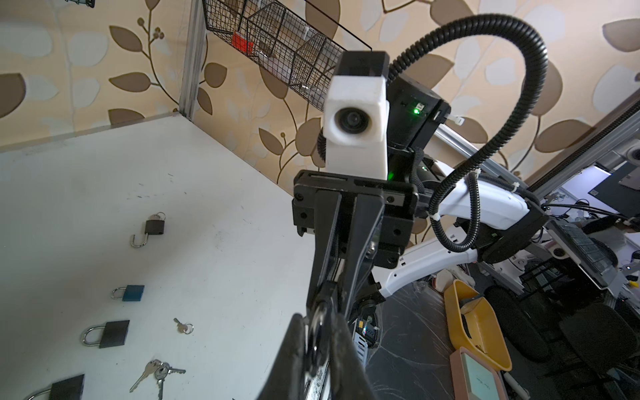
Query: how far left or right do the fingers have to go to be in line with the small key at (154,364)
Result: 24.7 cm left
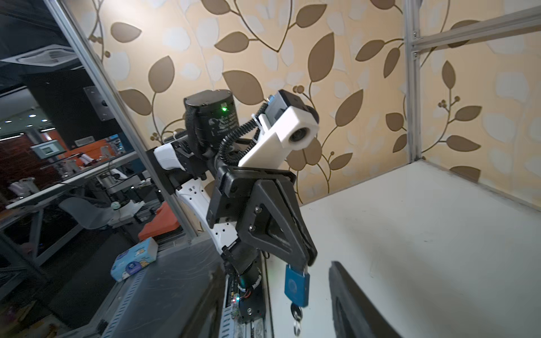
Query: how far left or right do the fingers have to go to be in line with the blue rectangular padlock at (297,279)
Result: 1.9 cm right
